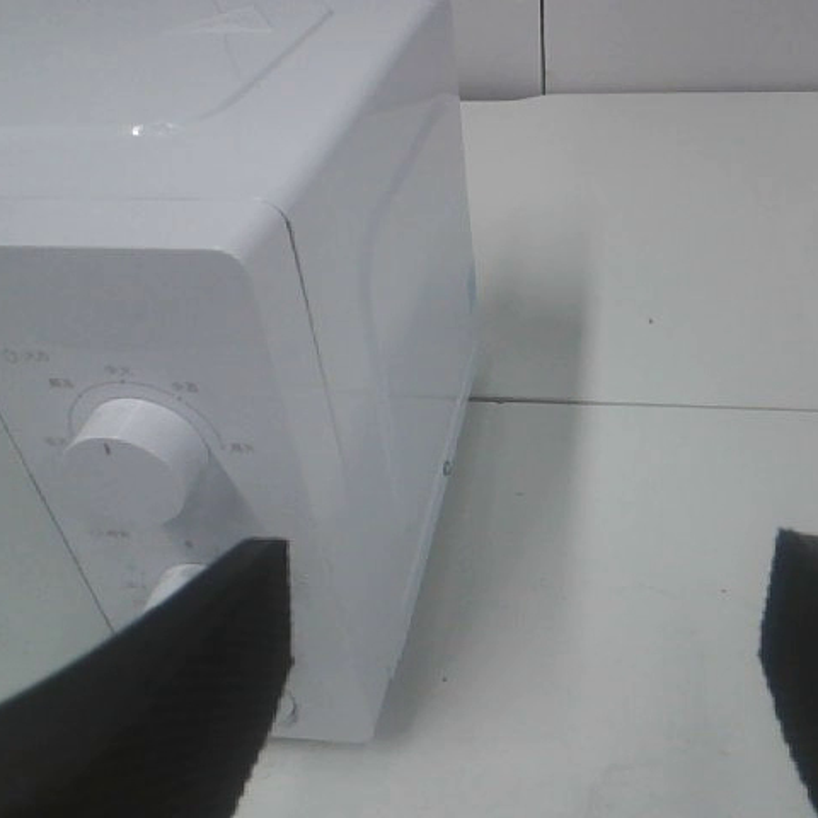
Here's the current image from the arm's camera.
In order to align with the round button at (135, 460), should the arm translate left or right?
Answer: left
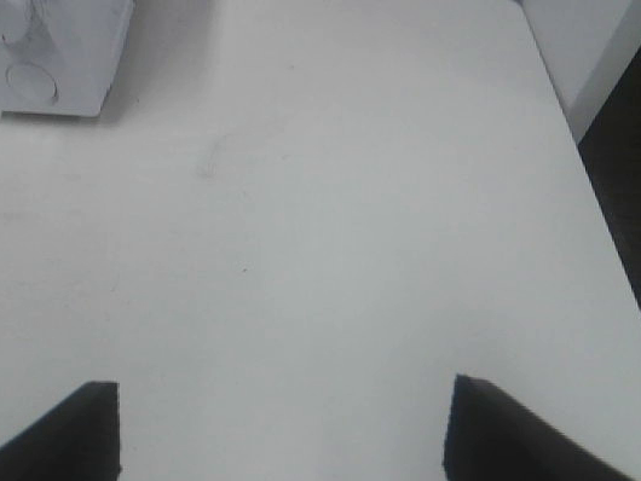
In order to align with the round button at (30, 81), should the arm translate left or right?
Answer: left
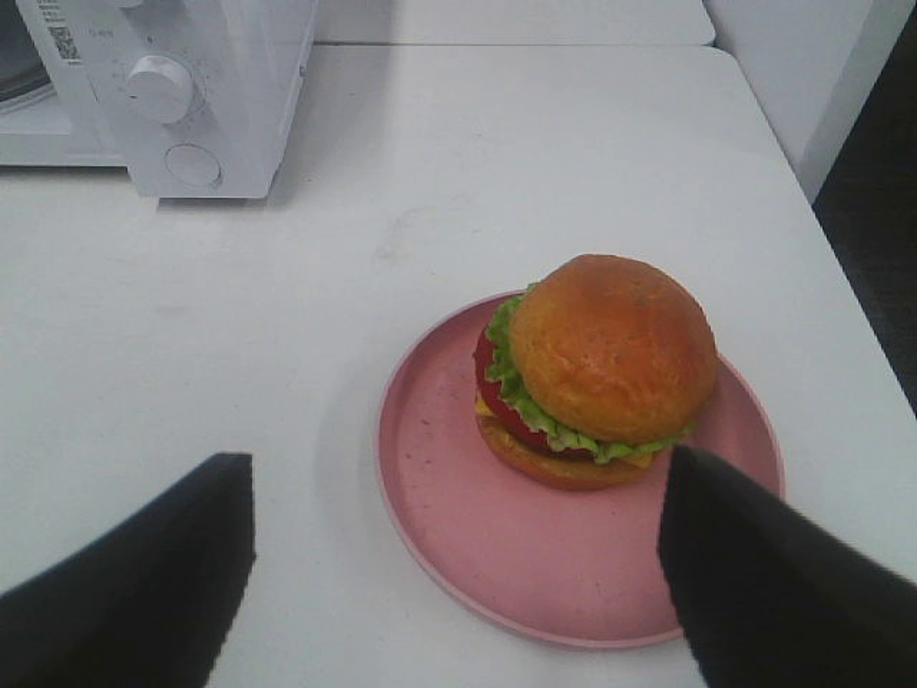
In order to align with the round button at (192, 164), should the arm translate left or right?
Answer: left
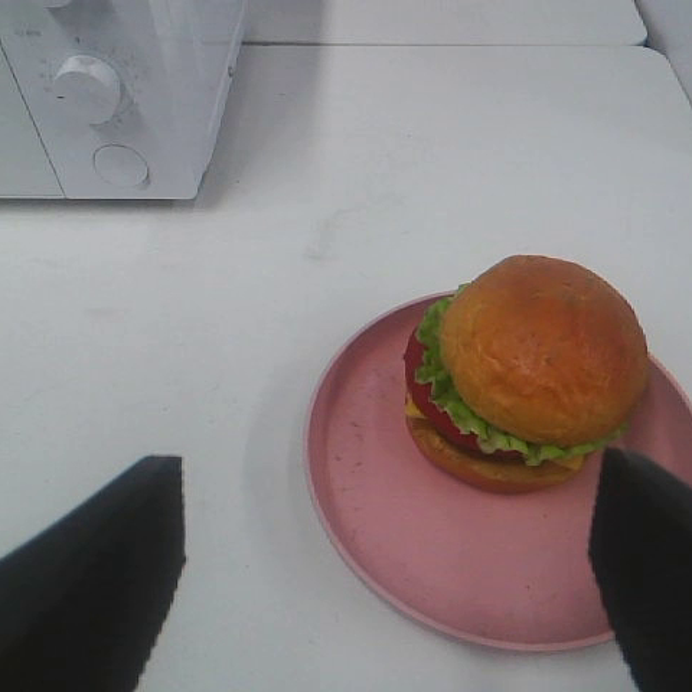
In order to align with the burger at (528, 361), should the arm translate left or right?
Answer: right
